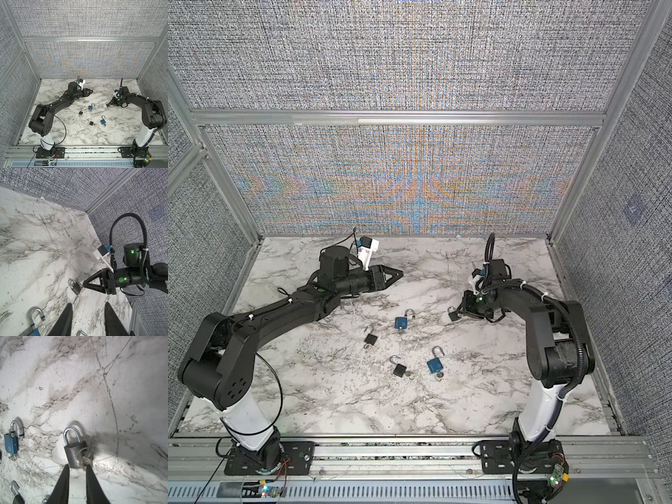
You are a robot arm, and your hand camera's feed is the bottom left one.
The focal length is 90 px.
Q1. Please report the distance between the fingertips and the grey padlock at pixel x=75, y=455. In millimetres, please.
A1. Approximately 23 mm

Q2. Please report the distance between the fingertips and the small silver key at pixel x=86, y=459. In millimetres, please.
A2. Approximately 19 mm

